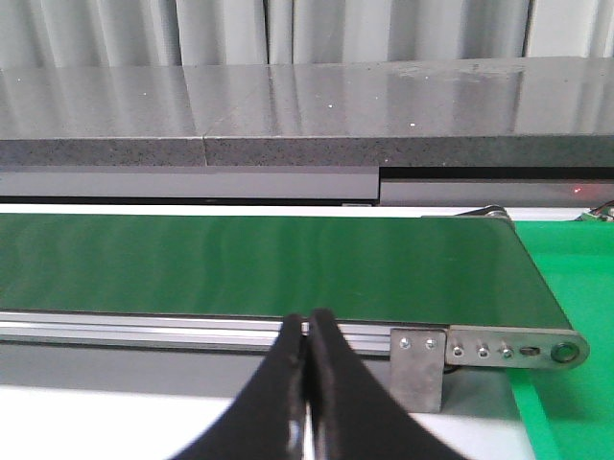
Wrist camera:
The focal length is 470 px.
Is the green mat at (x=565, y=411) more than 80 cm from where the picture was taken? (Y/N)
N
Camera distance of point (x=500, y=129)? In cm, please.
56.6
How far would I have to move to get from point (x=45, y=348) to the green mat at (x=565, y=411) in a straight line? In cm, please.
39.6
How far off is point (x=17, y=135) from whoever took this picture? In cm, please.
62.0
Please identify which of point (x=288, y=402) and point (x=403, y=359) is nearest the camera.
point (x=288, y=402)
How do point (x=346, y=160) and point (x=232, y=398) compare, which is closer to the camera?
point (x=232, y=398)
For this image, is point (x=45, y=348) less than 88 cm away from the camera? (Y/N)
Y
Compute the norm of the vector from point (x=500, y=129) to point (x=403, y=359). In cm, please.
37.3
